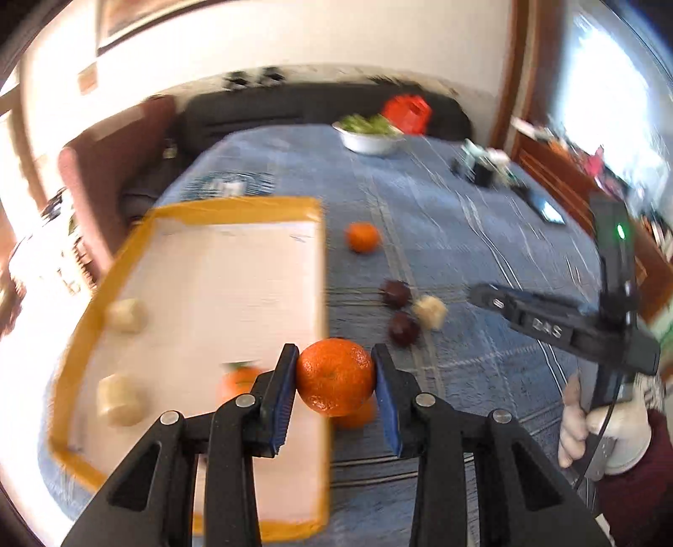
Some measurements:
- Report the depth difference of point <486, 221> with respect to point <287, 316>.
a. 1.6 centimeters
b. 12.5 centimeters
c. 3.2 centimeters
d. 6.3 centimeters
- b. 12.5 centimeters
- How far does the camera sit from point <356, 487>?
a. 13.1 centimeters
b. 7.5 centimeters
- a. 13.1 centimeters
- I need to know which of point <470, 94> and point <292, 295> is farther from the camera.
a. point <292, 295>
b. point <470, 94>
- b. point <470, 94>
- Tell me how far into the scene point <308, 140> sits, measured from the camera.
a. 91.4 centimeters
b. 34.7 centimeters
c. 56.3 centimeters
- c. 56.3 centimeters
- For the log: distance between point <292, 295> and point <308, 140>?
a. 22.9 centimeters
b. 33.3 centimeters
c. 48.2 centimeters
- c. 48.2 centimeters
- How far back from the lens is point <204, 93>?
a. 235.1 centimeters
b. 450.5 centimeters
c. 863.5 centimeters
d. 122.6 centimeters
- d. 122.6 centimeters
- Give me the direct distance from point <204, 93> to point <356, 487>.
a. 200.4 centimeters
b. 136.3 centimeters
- a. 200.4 centimeters
